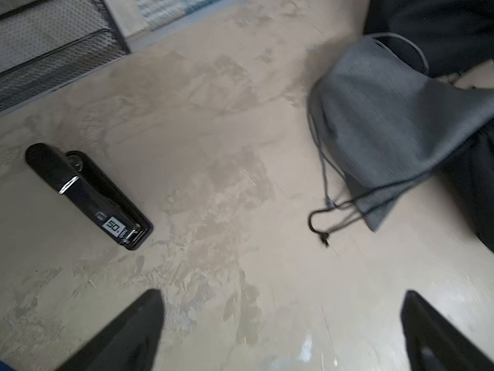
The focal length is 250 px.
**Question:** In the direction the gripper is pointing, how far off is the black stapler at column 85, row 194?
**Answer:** 169 mm from the fingertips.

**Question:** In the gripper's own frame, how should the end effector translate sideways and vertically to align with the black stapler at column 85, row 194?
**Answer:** Move 215 mm left and 69 mm down.

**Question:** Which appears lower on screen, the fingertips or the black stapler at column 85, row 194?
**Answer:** In the camera image, the fingertips appear lower than the black stapler at column 85, row 194.

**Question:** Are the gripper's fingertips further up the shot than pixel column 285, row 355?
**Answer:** Yes.

